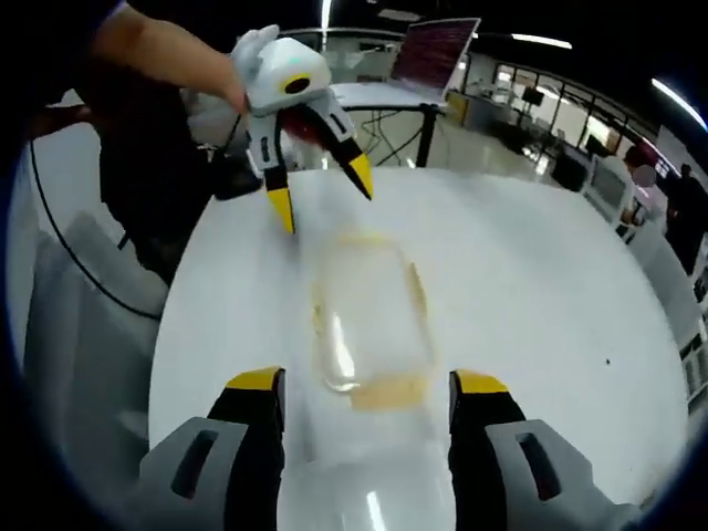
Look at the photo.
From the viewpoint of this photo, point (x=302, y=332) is 21.5 centimetres away.
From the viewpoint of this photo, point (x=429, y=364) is 19.9 centimetres away.
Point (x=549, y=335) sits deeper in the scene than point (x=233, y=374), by 3.8 centimetres.
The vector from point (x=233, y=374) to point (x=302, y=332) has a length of 8.1 centimetres.
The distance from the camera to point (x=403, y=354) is 20.5 centimetres.
